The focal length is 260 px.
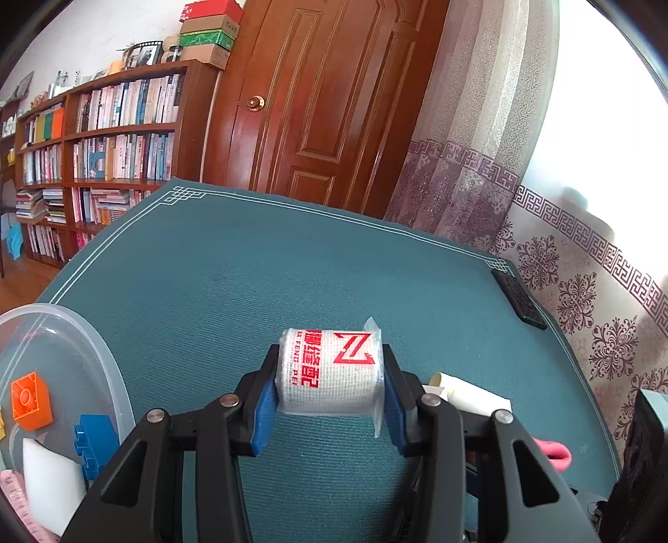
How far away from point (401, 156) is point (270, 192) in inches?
23.00

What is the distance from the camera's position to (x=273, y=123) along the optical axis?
2.860ft

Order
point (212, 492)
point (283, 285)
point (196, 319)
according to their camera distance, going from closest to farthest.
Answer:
point (212, 492) → point (196, 319) → point (283, 285)

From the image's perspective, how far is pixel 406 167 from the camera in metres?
0.825

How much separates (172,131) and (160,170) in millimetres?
177

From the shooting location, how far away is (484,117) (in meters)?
0.389

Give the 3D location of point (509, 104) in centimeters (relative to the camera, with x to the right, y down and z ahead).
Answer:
(38.2, -38.6, 33.9)

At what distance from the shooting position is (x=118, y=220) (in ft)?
0.876

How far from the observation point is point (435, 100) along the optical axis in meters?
0.560

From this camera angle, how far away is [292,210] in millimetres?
412

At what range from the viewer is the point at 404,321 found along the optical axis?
25.7 cm

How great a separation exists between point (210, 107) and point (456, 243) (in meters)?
1.072

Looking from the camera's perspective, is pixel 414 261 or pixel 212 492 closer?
pixel 212 492

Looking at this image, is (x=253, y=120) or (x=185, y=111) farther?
(x=253, y=120)

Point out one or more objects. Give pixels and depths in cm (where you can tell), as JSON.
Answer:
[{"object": "clear plastic container", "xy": [107, 359]}, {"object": "blue brick", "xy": [94, 443]}, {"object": "orange brick", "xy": [29, 403]}, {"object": "white bandage roll", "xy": [334, 376], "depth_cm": 9.0}]

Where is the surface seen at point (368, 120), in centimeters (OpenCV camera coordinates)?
(15.7, -67.5, 88.6)

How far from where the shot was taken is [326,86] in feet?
2.606

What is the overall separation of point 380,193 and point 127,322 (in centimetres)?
107.8
